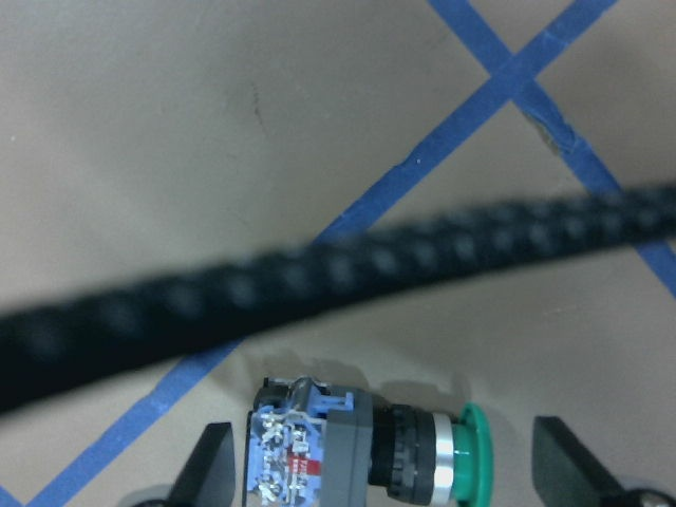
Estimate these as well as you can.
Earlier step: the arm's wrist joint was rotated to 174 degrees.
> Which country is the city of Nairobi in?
Nairobi is in Kenya.
> How far into the scene is the surface at (652, 475), counting from the camera? Reply in plain English.
The distance between the lens and the surface at (652, 475) is 19.1 centimeters.
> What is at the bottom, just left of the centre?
It looks like a push-button switch with a green end and a grey and clear contact block.
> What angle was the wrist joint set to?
174 degrees
> what depth is the surface at (201, 277) at
Reply in plain English.
The surface at (201, 277) sits 17.6 centimeters from the camera.
> Is the stray green button @ (359, 465) nearer the camera than the surface at (80, 429) is?
Yes.
> How far from the surface at (474, 249) is the stray green button @ (359, 465)? Reply in plain English.
The distance of the stray green button @ (359, 465) from the surface at (474, 249) is about 8.3 centimeters.
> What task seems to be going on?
The gripper seems to be moving in to pick up an electrical part from the surface.
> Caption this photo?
A wrist camera looks down at an electrical part on a taped surface, with a dark cable crossing the view.
